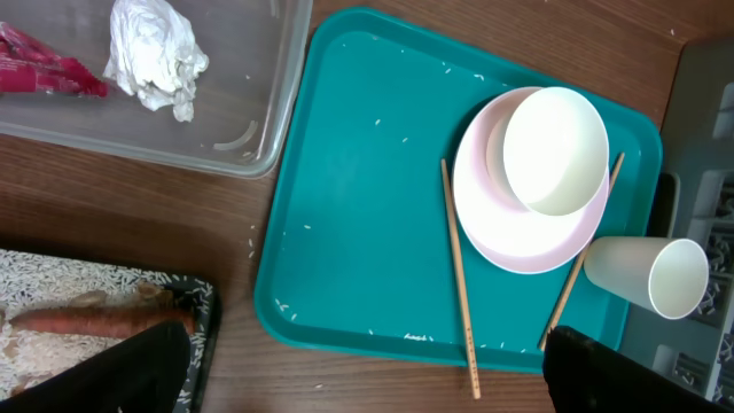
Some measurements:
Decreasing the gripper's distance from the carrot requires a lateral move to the left.
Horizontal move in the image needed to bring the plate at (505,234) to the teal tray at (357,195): left.
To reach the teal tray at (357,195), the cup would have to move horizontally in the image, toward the left.
